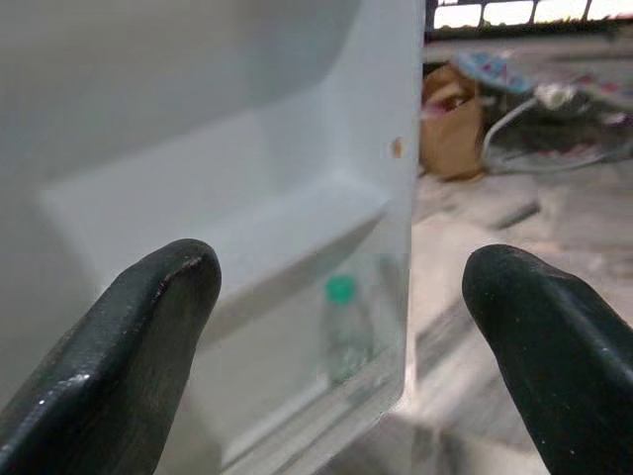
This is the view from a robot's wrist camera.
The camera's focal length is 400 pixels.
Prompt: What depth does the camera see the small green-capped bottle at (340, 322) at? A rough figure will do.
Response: roughly 46 centimetres

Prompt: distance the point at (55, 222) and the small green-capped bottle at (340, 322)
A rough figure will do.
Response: roughly 30 centimetres

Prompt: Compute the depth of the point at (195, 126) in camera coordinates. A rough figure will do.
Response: roughly 28 centimetres

